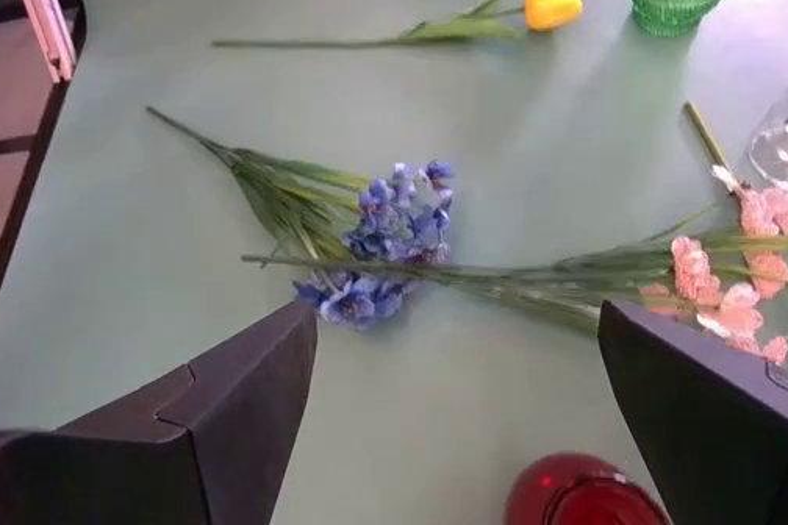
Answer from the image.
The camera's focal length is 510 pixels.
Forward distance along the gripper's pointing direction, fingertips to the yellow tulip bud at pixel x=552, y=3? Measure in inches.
13.2 inches more.
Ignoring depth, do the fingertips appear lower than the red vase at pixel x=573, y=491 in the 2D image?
No.
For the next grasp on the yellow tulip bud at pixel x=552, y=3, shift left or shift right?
I'm going with right.
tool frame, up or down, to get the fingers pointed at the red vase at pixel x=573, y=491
The gripper should go down.
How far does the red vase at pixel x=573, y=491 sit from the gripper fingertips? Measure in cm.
Looks like 10.4 centimeters.
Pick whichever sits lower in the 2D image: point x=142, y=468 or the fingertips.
In the 2D image, point x=142, y=468 appears lower than the fingertips.
